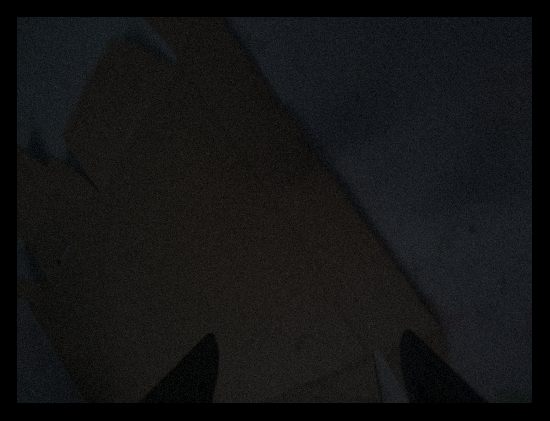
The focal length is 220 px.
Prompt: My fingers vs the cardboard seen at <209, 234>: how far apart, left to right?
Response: 9 centimeters to the left, approximately.

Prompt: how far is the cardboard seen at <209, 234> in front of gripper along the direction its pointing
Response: 11 centimeters forward.

